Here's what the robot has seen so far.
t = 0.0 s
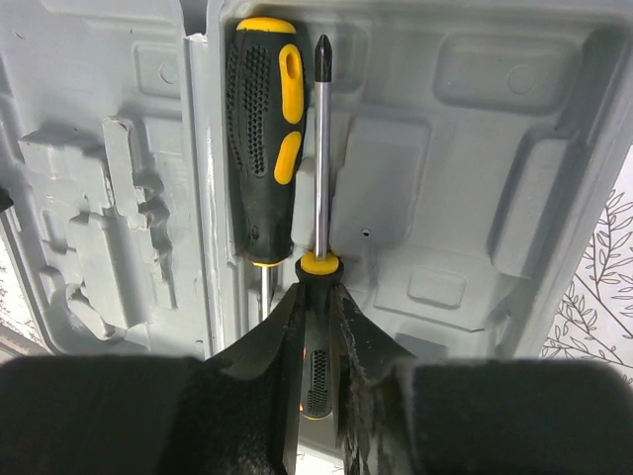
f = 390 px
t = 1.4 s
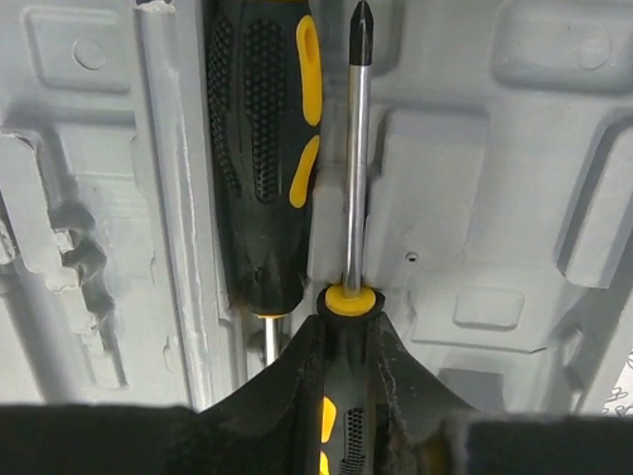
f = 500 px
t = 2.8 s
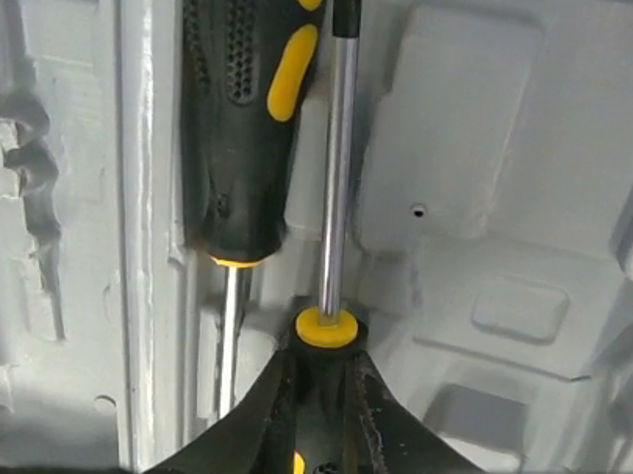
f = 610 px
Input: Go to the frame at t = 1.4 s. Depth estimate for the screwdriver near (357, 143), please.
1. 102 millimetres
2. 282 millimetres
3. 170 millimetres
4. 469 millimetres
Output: 1
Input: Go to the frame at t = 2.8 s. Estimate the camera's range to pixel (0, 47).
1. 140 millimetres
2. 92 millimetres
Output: 1
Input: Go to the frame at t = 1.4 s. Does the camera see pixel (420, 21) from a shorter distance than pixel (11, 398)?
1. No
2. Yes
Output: 2
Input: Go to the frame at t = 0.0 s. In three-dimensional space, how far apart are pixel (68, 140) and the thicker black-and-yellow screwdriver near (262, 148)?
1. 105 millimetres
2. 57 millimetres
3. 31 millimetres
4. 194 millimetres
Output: 1
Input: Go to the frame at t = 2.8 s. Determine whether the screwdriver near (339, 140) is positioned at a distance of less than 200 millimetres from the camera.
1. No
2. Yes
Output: 2
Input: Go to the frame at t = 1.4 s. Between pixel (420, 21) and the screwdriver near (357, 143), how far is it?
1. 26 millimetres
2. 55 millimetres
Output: 1
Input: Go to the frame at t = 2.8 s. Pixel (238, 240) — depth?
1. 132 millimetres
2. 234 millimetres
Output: 1
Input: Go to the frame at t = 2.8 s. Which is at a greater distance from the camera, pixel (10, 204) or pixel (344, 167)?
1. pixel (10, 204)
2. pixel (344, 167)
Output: 1
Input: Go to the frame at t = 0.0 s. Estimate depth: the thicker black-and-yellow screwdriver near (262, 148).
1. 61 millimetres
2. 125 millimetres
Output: 2
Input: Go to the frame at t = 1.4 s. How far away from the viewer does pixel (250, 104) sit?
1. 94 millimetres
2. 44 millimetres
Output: 1
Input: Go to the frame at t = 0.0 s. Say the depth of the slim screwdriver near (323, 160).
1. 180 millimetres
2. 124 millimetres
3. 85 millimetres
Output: 2
